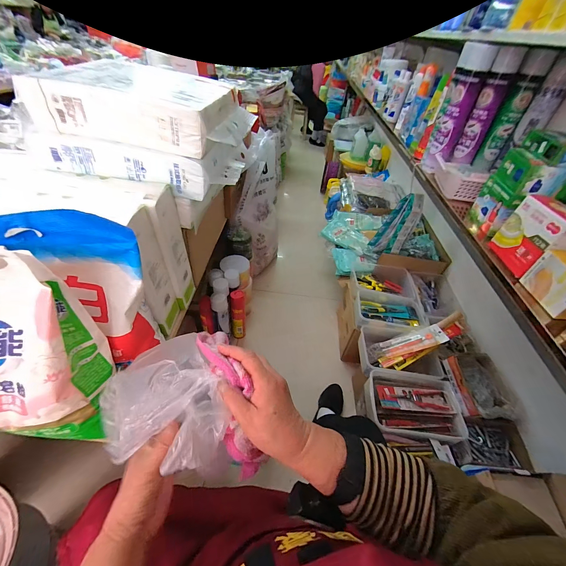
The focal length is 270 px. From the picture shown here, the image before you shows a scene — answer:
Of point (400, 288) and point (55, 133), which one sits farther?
point (400, 288)

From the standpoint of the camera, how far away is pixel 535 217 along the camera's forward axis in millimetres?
510

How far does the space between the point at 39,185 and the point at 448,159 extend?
3.672 ft

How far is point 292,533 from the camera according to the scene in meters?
0.346

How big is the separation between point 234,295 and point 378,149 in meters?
1.781

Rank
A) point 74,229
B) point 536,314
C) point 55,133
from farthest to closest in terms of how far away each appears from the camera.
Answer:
point 55,133 > point 536,314 > point 74,229

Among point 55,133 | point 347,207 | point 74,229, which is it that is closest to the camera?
point 74,229

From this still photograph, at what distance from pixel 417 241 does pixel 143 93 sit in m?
1.217

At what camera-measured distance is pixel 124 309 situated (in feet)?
1.531

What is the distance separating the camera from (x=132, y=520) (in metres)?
0.281

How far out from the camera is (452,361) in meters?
0.857

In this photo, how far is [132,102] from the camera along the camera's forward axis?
493 mm

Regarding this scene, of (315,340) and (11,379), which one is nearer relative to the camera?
(11,379)

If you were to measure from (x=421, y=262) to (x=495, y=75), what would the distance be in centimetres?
64.9

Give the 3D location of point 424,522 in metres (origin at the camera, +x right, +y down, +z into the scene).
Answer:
(0.141, 0.239, 0.265)

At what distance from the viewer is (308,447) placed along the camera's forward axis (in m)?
0.298

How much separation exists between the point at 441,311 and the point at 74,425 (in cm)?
125.1

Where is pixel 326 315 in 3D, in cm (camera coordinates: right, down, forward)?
(22.3, 16.6, 135.3)

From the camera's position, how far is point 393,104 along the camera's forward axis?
139.5 centimetres

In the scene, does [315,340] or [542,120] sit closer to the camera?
[542,120]

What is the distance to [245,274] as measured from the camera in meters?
1.213

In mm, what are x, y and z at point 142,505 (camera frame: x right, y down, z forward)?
(-153, 243, 290)

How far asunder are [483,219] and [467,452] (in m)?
0.652
